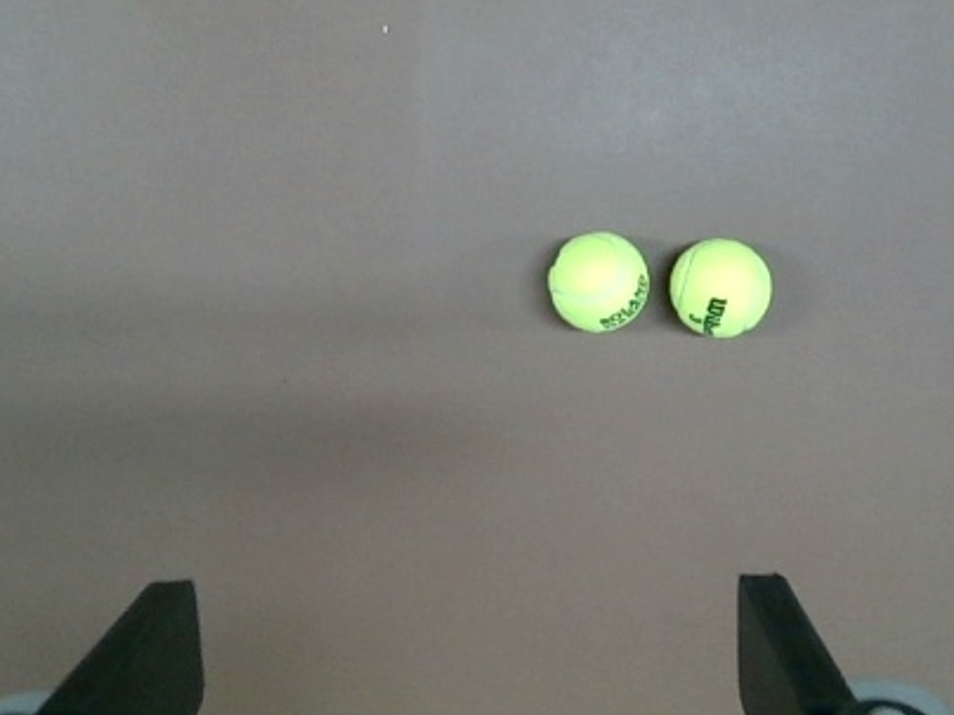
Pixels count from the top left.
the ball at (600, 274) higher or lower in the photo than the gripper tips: higher
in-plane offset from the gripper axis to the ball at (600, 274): 2.4 in to the right and 0.0 in up
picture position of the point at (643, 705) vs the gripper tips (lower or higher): lower
